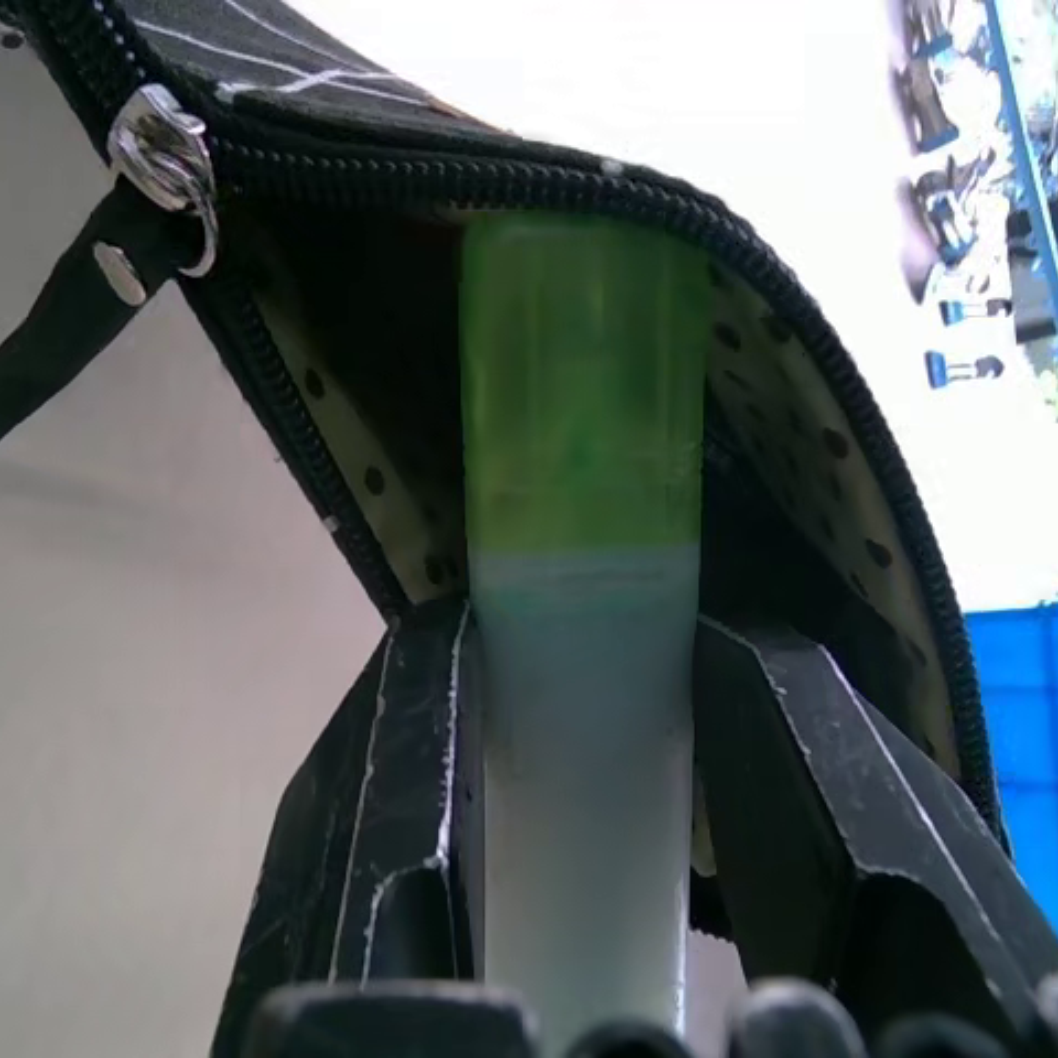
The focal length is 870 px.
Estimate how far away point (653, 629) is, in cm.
8.8
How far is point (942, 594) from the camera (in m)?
0.091
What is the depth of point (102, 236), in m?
0.081
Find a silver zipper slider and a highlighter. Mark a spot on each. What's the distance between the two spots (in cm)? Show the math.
Silver zipper slider: pixel (153, 146), depth: about 7.5 cm
Highlighter: pixel (580, 750), depth: about 8.9 cm
Gap across the image: about 6.8 cm
Depth gap = 8.9 - 7.5 = 1.4 cm
Straight-line distance = sqrt(gap across the image^2 + depth gap^2) = sqrt(6.8^2 + 1.4^2) = 6.9 cm
